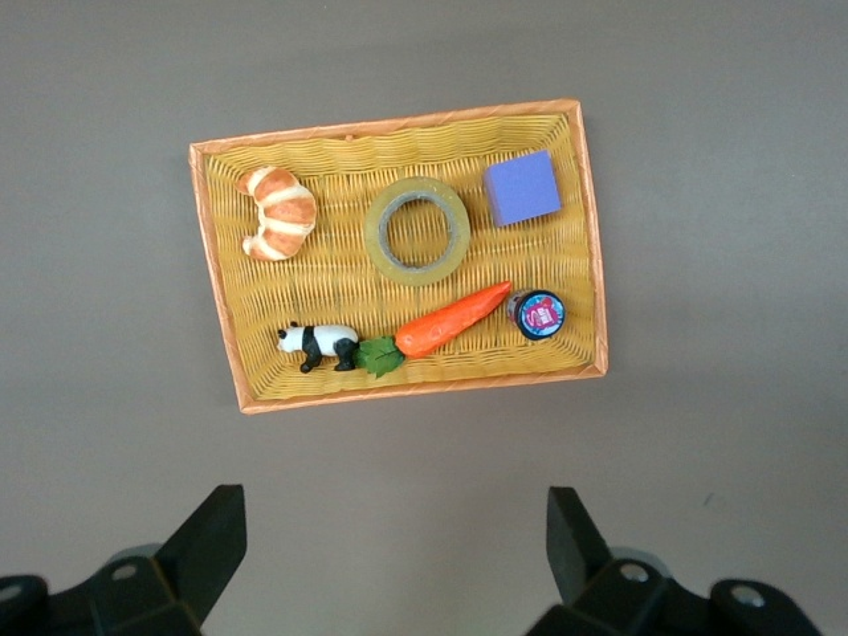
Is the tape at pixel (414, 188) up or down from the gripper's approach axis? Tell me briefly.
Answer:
Move up.
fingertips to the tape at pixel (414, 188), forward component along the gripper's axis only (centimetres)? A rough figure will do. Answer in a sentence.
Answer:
The forward distance from the fingertips along the approach axis to the tape at pixel (414, 188) is 37 cm.
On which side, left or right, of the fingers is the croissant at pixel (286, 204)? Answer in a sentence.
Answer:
To line up with the croissant at pixel (286, 204), the gripper must shift left.
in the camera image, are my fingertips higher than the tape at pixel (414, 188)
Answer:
No.
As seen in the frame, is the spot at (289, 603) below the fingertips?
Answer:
Yes.
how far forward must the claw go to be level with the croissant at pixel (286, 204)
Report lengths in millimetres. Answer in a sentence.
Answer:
Looking down the gripper's axis, the fingertips are behind the croissant at pixel (286, 204) by 376 mm.
